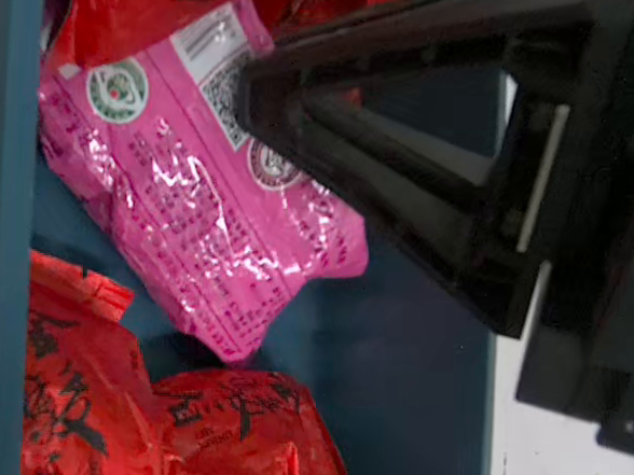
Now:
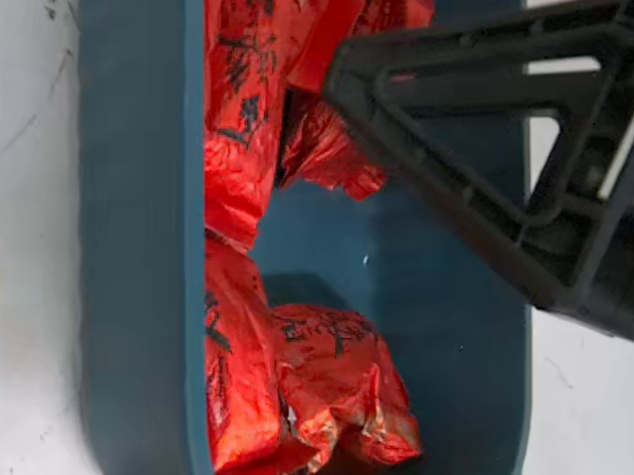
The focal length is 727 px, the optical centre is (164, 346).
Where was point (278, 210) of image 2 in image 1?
hidden
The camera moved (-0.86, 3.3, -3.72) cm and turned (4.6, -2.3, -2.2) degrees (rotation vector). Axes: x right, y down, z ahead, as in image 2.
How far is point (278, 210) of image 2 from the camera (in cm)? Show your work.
Same point in image 1: hidden, so can't triangulate
Depth by eye ≈ 27.1 cm
